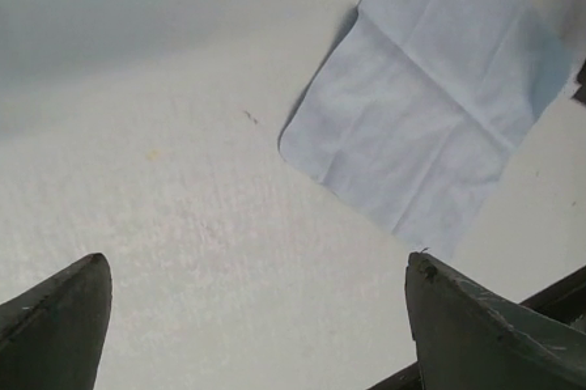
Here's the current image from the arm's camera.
Input: how far forward along the gripper's axis is the small light-blue cloth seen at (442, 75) relative to the finger tips
Output: 13.6 cm
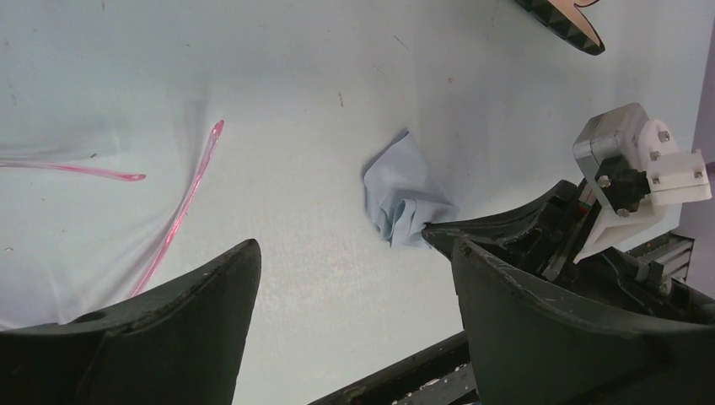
Input: how far forward along the gripper's axis is the small light blue cloth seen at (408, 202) relative to the finger tips
Output: 11.0 cm
